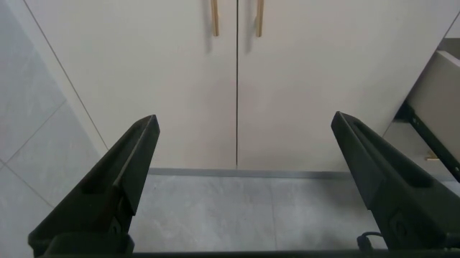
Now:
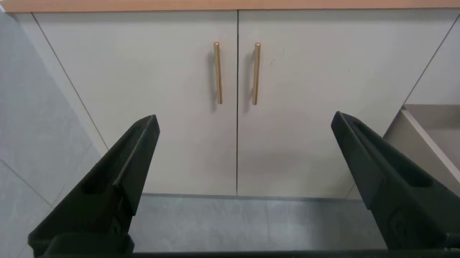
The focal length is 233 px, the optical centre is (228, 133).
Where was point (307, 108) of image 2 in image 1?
[323, 46]
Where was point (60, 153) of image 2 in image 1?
[23, 103]
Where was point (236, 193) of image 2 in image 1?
[235, 167]
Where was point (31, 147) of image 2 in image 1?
out of view
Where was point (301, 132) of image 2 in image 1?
[314, 82]
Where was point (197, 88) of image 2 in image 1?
[188, 18]
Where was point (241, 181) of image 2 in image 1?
[241, 151]
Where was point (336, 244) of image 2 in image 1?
[351, 224]
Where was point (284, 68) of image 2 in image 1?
out of view
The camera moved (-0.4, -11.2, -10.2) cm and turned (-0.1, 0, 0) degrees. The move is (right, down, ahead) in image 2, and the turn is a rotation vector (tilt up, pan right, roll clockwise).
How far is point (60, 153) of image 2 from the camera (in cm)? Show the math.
Same point in image 1: (23, 103)
Lens distortion: too large to triangulate
Estimated depth ≈ 56.6 cm
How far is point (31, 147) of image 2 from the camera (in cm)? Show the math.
Same point in image 1: out of view, so can't triangulate
Estimated depth ≈ 48.9 cm
